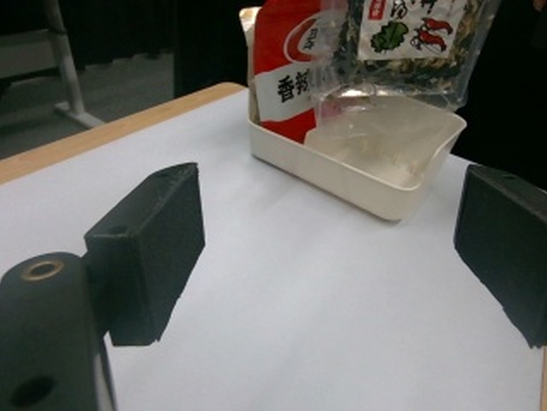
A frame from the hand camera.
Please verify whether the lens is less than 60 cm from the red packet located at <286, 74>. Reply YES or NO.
YES.
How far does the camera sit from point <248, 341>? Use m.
0.278 m.
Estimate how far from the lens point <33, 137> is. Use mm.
1673 mm.
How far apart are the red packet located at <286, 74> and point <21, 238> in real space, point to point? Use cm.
29.3 cm.
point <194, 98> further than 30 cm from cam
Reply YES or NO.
YES.
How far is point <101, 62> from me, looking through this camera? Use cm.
236.8 cm.
